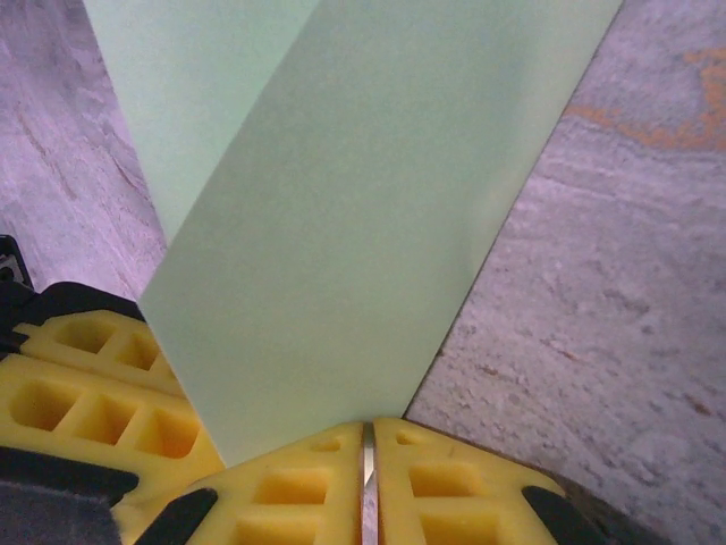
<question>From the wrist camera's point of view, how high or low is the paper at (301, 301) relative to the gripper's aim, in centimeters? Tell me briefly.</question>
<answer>Estimate: 3.5 cm up.</answer>
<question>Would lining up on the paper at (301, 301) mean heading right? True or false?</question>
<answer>false</answer>
